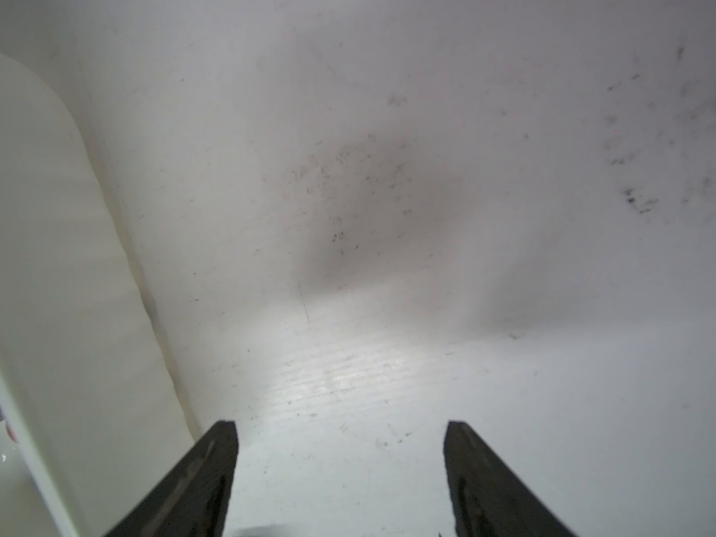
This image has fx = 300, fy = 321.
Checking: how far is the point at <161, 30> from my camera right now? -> approx. 109 mm
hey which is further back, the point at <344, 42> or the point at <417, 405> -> the point at <417, 405>
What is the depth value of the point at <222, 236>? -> approx. 125 mm
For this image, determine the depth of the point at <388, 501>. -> approx. 148 mm
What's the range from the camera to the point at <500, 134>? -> approx. 110 mm
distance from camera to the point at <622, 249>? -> approx. 116 mm
